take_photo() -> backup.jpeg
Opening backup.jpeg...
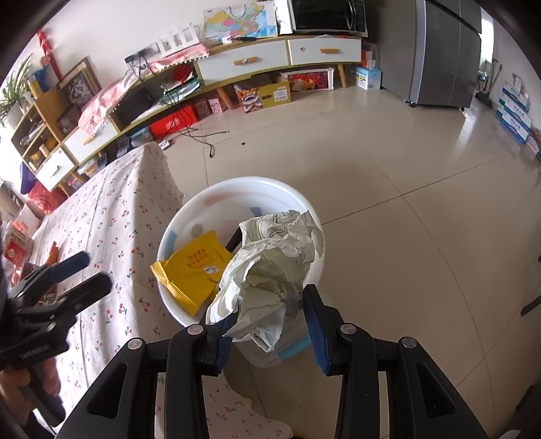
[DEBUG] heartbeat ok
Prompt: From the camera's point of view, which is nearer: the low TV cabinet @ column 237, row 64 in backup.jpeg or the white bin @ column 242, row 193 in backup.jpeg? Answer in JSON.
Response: {"estimate": "white bin"}

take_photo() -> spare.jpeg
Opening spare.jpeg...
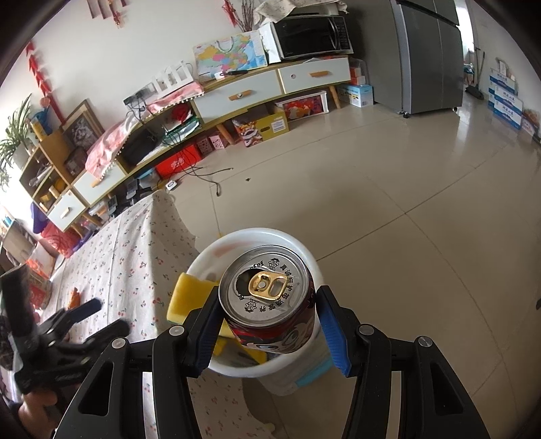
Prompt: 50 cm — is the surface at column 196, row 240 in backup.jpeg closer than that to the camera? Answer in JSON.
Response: {"estimate": true}

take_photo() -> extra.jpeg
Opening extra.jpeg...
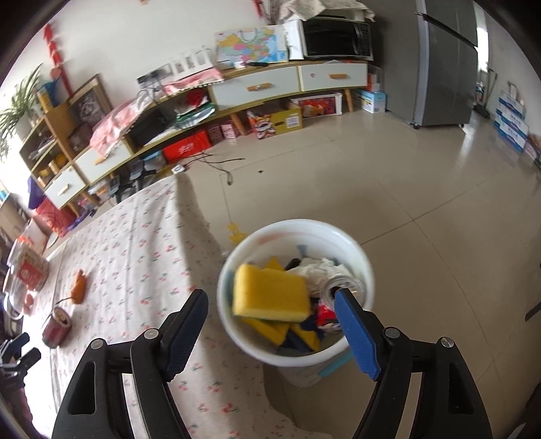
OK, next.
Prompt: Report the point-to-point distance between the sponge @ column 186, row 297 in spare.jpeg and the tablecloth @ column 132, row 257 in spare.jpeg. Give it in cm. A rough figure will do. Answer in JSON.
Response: {"estimate_cm": 21}

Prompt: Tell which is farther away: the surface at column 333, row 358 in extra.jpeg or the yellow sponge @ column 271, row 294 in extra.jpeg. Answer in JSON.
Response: {"estimate": "surface at column 333, row 358 in extra.jpeg"}

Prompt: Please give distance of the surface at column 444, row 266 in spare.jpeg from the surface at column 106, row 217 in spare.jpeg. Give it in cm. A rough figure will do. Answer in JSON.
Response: {"estimate_cm": 177}

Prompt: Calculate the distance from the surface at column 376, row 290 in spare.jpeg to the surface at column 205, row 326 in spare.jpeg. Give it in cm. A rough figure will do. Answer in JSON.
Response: {"estimate_cm": 50}

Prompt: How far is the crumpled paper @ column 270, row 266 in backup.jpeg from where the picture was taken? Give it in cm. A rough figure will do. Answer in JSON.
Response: {"estimate_cm": 10}

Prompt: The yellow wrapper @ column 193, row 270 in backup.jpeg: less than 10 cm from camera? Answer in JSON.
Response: {"estimate": false}

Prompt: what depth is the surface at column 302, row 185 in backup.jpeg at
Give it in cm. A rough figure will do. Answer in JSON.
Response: {"estimate_cm": 64}

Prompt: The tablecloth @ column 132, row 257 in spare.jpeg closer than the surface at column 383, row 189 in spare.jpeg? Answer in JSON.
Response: {"estimate": true}

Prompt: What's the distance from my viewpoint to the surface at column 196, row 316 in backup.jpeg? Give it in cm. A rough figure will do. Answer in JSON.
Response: {"estimate_cm": 19}

